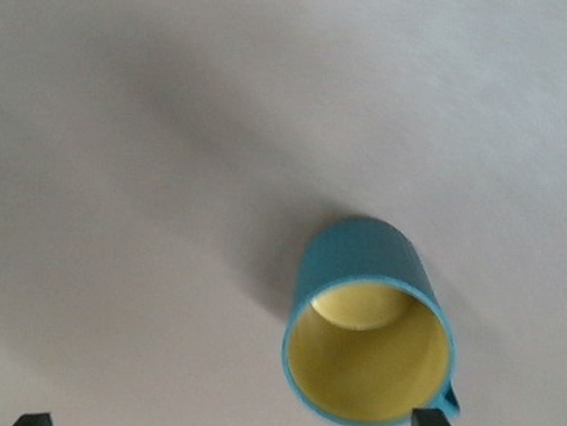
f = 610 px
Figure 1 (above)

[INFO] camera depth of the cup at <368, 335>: 0.368 m
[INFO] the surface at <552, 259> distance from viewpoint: 0.362 m
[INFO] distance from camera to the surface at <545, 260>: 0.362 m
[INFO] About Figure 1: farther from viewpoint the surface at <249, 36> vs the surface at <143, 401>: The surface at <143, 401>
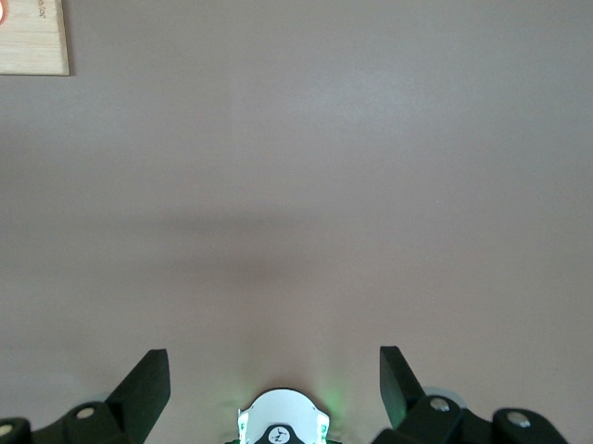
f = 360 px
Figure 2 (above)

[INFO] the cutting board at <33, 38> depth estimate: 0.595 m
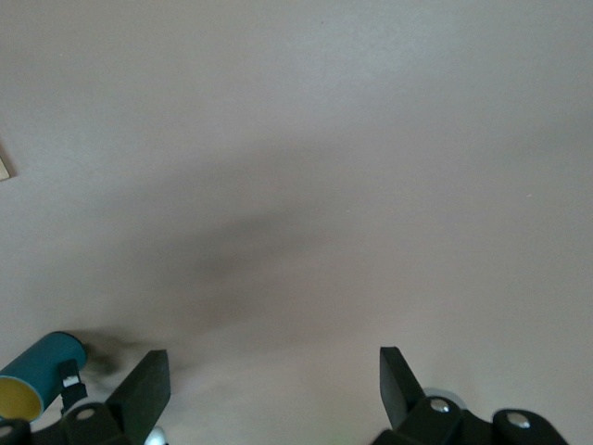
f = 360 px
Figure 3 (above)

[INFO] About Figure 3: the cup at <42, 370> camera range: 0.471 m
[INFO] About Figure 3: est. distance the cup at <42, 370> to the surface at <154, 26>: 0.460 m
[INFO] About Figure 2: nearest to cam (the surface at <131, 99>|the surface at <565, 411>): The surface at <131, 99>
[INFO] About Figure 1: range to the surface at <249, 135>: 0.355 m
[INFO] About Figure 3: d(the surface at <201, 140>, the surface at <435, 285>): 0.376 m
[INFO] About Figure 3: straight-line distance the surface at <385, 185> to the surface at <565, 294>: 0.313 m
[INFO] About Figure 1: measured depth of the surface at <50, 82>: 0.356 m
